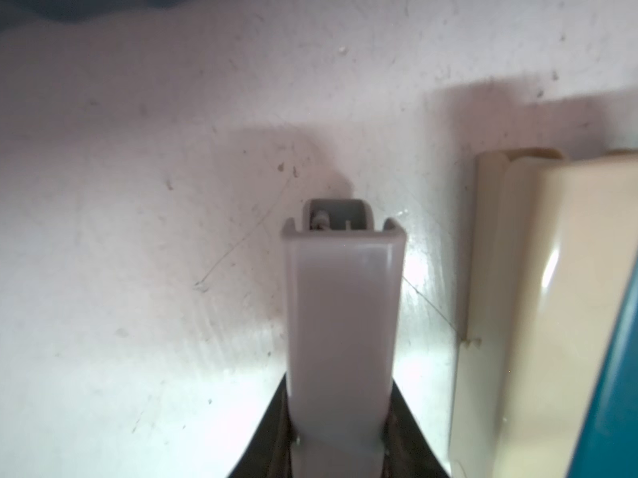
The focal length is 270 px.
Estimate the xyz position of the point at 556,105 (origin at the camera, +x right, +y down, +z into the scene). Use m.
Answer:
(0.071, -0.037, 0.076)

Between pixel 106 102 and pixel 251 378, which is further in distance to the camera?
pixel 251 378

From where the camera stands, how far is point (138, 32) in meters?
0.076

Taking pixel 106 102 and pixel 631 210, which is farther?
pixel 106 102

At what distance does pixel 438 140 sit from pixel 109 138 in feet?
0.332

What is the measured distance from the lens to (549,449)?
8.3 centimetres

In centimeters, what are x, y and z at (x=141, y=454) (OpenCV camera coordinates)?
(-7.9, 9.0, 12.5)

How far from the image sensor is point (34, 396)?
11.6 cm

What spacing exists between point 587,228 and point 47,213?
0.517 ft

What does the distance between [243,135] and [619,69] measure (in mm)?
112

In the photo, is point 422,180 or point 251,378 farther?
point 251,378

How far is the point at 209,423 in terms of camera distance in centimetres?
11.9

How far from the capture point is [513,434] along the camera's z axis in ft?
0.268

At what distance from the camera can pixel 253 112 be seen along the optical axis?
0.266 ft

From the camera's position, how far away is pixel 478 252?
87mm

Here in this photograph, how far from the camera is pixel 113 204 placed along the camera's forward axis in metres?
0.091

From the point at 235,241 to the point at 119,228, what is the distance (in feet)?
0.125

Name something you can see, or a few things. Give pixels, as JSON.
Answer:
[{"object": "grey bar", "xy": [343, 310]}]
